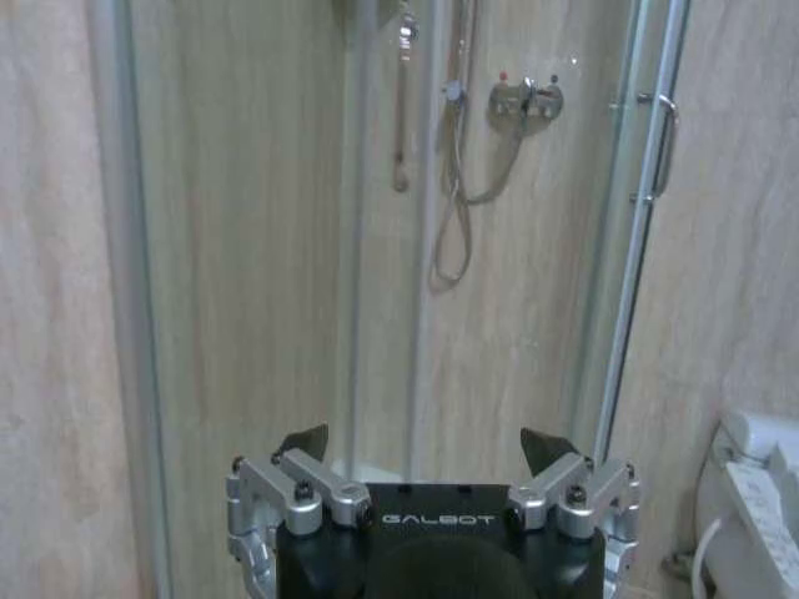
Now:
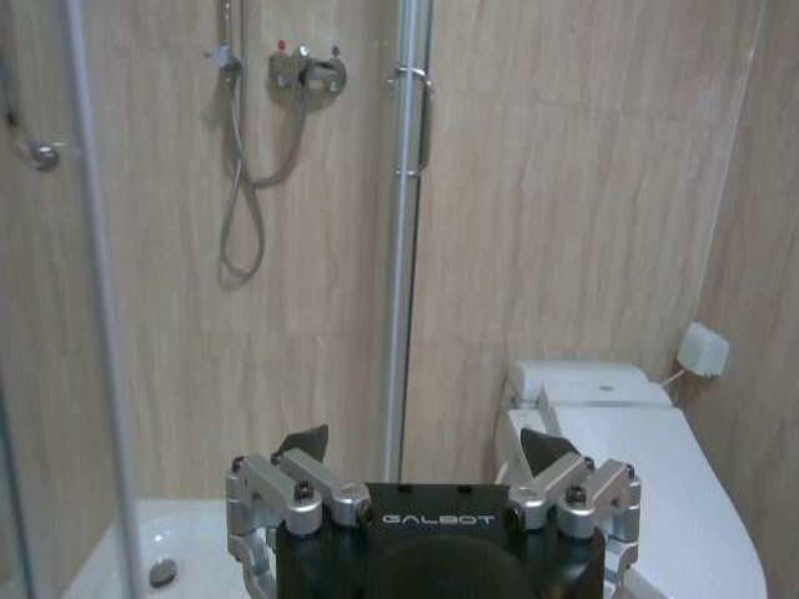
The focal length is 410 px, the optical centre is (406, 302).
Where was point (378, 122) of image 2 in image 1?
[593, 145]
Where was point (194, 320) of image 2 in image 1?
[404, 315]
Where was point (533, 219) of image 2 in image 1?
[772, 251]
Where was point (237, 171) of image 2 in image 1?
[454, 189]
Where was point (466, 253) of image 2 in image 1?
[679, 283]
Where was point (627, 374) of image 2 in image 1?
out of view
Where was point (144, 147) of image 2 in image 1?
[380, 167]
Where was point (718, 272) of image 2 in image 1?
out of view
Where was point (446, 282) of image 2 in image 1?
[652, 311]
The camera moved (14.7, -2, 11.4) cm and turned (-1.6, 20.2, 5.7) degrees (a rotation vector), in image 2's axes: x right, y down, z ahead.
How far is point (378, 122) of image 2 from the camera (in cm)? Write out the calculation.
In image 1: (593, 145)
Lens distortion: small, but non-square pixels can throw off triangulation
Depth ≈ 121.2 cm
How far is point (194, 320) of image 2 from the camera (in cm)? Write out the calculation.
In image 1: (404, 315)
Lens distortion: small
Without the rotation = (404, 315) rotated by (1.6, -20.2, -5.7) degrees = (254, 312)
Shift in x = 254 − 194 = 60 px
Pixels from centre = 254 − 406 = -152 px
Depth = (focal length × move right − pixels from centre × move ahead) ÷ shift = (410 × 14.7 − (-152) × 11.4) ÷ 60 = (6027 − (-1732.8)) ÷ 60 = 7759.8 ÷ 60 = 129.3 cm
